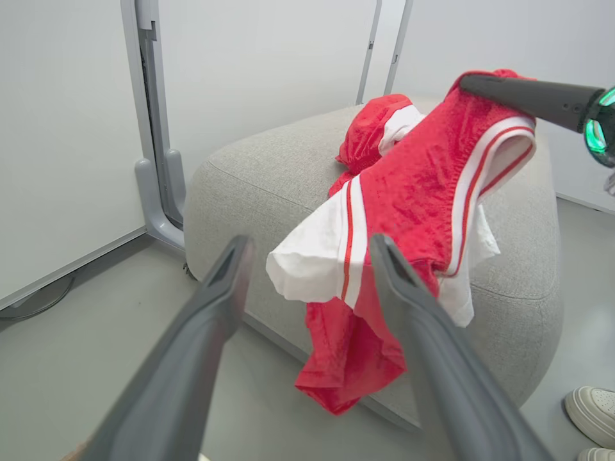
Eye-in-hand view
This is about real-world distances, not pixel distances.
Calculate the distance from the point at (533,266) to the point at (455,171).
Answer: 229 mm
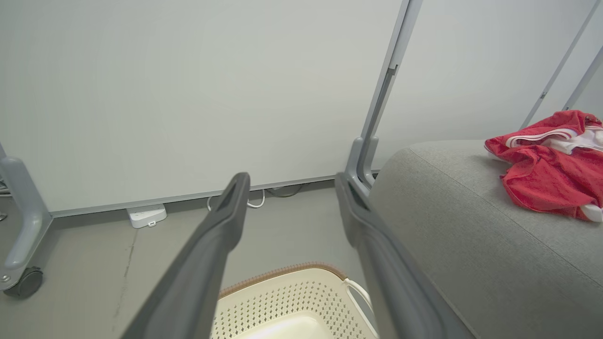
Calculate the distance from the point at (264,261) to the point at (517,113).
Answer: 1495 mm
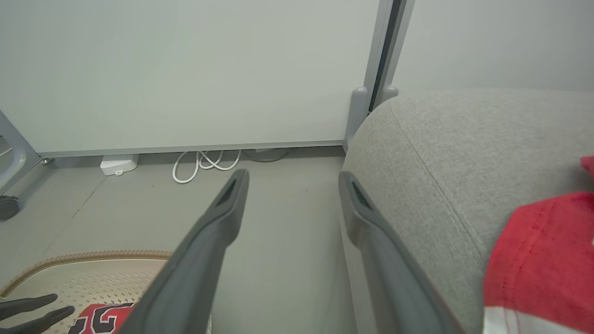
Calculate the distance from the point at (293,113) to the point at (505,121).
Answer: 449 mm
